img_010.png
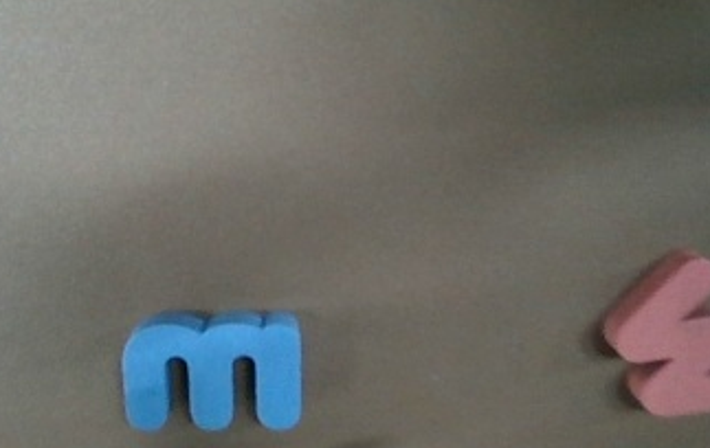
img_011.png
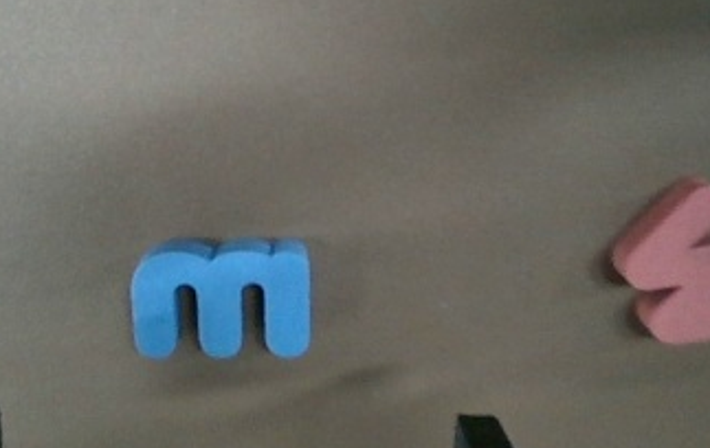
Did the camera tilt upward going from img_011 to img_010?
yes

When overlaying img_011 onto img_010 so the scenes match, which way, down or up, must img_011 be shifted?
down

